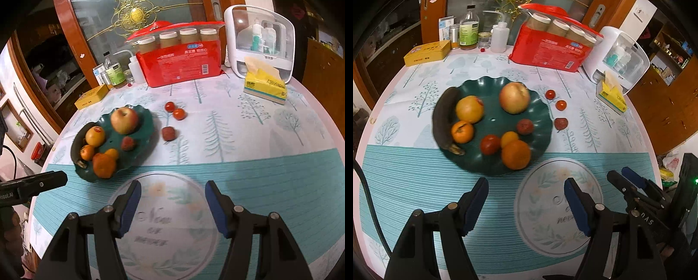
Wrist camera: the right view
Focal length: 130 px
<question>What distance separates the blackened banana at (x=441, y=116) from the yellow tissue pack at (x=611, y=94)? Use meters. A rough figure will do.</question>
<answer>Looks like 0.52 meters.</answer>
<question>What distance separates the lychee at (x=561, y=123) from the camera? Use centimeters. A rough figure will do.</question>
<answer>Its depth is about 28 centimeters.</answer>
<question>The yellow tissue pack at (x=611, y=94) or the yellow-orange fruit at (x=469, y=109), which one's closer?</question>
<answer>the yellow-orange fruit</answer>
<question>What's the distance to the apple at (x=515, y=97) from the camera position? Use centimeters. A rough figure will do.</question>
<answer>That's 23 centimeters.</answer>
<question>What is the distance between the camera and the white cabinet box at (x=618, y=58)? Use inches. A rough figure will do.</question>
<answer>Around 15 inches.</answer>
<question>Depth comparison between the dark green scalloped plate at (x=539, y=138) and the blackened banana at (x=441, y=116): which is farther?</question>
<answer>My answer is the dark green scalloped plate.</answer>
